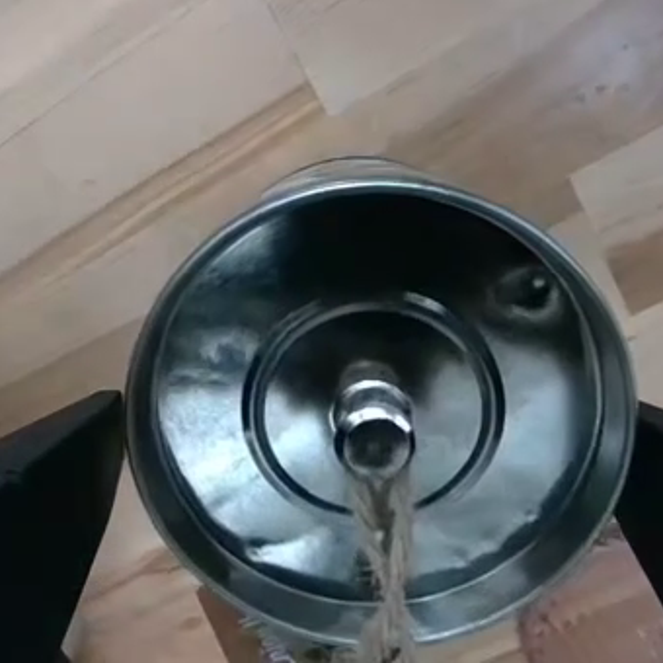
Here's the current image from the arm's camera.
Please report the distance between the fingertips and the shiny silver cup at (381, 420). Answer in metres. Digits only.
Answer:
0.030
